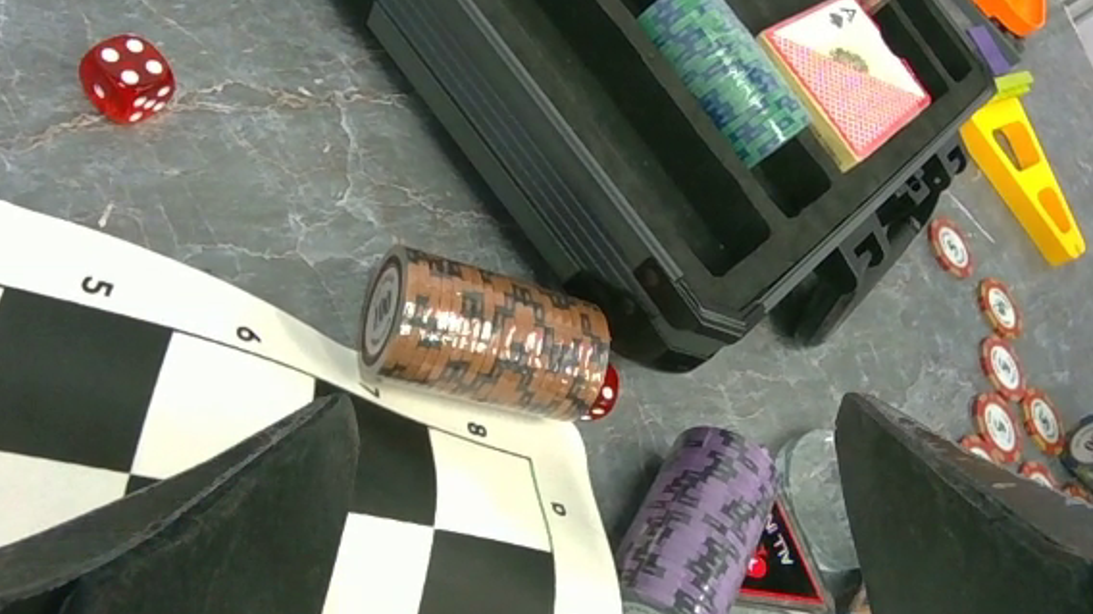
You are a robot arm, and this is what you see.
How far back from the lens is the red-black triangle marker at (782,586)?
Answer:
Approximately 30.6 centimetres.
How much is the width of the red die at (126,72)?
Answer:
The red die at (126,72): about 2.2 centimetres.
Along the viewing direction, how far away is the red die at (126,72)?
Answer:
That's 22.3 centimetres.
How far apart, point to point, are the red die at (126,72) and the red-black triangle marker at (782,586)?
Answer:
26.9 centimetres or so.
